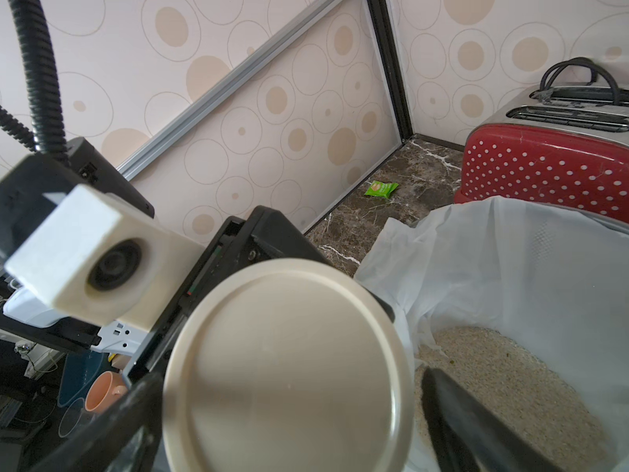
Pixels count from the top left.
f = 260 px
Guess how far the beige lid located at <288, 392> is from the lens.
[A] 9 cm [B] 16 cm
A
